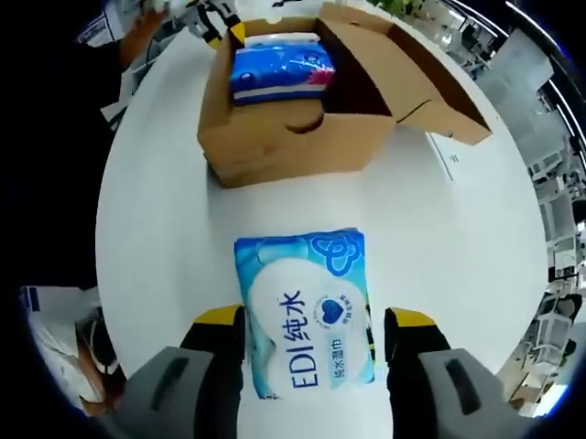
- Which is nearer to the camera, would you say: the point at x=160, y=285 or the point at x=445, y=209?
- The point at x=160, y=285 is closer.
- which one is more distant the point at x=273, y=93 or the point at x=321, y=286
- The point at x=273, y=93.
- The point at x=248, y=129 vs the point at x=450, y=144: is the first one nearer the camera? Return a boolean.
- True
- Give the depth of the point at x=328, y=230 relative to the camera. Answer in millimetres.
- 200 millimeters.
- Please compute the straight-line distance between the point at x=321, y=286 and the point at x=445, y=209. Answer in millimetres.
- Just about 224 millimeters.
